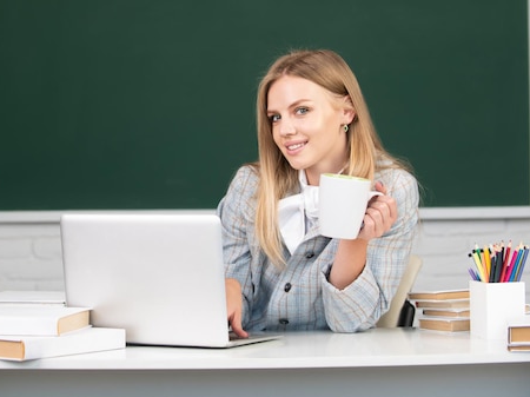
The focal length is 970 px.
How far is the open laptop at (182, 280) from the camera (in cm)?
162.8
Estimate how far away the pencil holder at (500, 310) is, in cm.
171.9
